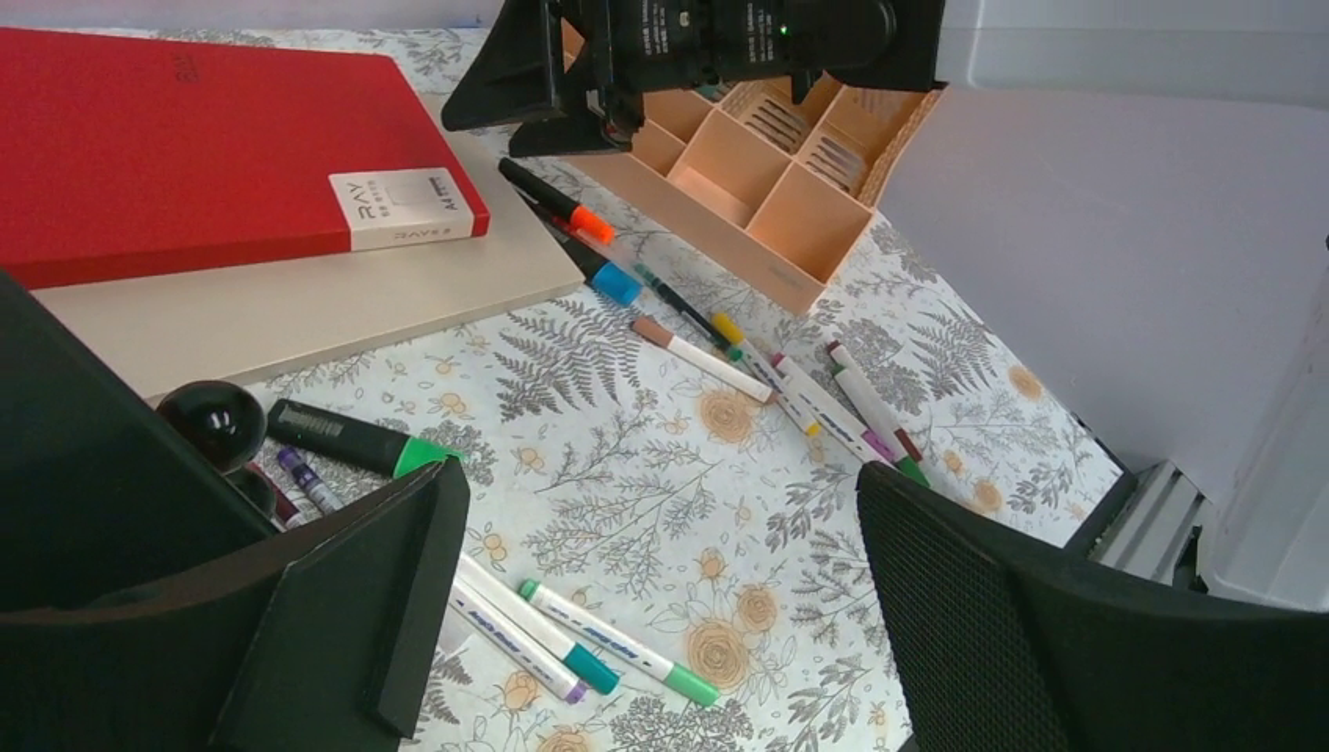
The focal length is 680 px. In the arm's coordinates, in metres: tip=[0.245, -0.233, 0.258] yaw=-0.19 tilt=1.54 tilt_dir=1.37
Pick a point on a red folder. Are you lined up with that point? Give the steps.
Red folder: pixel (201, 155)
Where the gripper would land, going straight down: (472, 707)
Gap right in the picture ≈ -0.230 m
Gap up in the picture ≈ 0.301 m
Picture right, in the arm's axes = (cos(yaw), sin(yaw)) = (cos(-0.19), sin(-0.19)) = (0.982, -0.189)
Picture up, in the arm's axes = (-sin(yaw), cos(yaw)) = (0.189, 0.982)
Move = gap right × picture right + gap up × picture up = -0.230 × (0.982, -0.189) + 0.301 × (0.189, 0.982) = (-0.169, 0.339) m
Target = tip + move = (0.245, -0.233) + (-0.169, 0.339) = (0.076, 0.106) m
Distance to move = √((-0.169)² + 0.339²) = 0.379 m
Lined up (within 0.02 m)? 0.379 ≥ 0.02, so no
